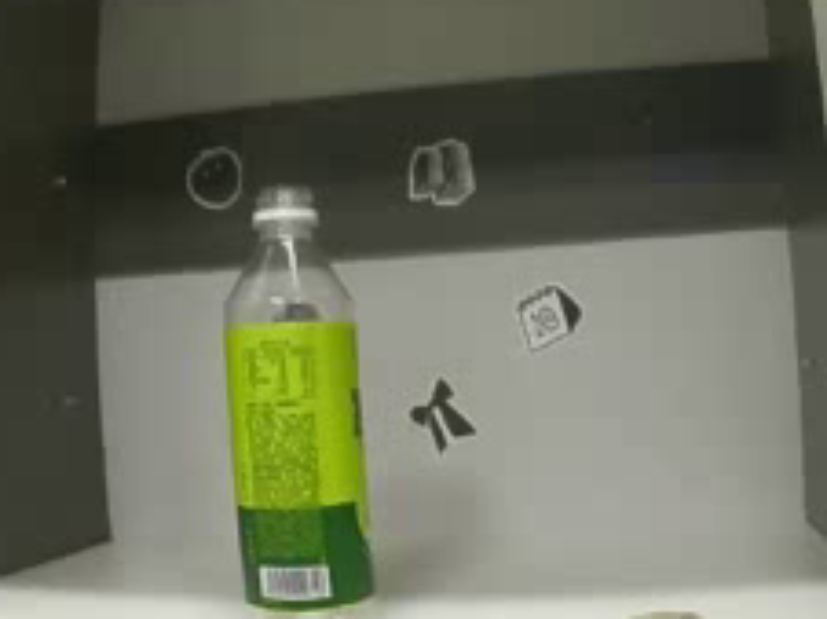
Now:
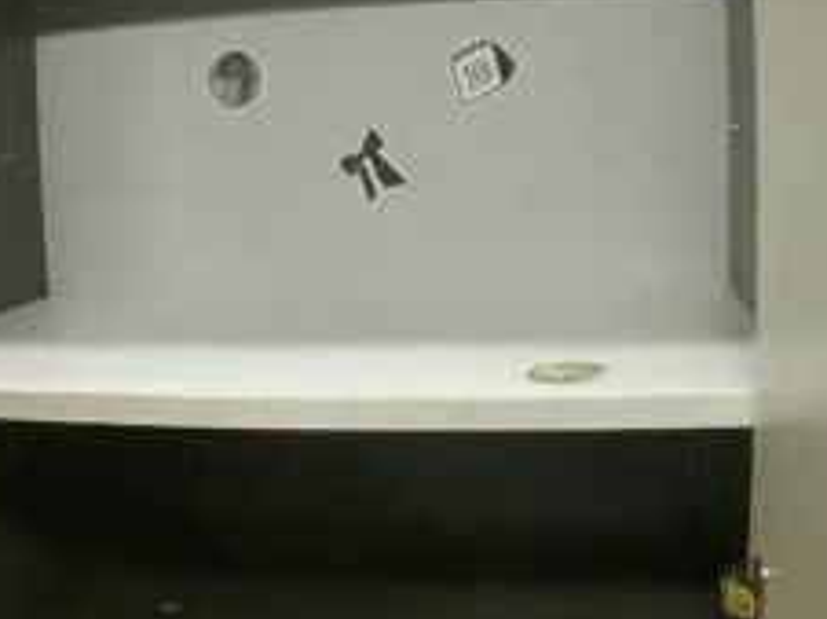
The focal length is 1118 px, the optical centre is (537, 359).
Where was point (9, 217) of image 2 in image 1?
[71, 463]
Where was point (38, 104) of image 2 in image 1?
[98, 349]
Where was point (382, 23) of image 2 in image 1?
[446, 271]
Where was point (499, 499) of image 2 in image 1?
out of view
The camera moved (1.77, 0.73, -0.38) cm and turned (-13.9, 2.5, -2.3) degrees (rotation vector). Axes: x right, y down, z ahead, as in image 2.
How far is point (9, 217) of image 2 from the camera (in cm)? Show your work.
Match in image 1: (71, 463)
Lens distortion: too large to triangulate
Depth ≈ 66.8 cm
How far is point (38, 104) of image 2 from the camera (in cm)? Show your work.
Match in image 1: (98, 349)
Lens distortion: too large to triangulate
Depth ≈ 68.9 cm
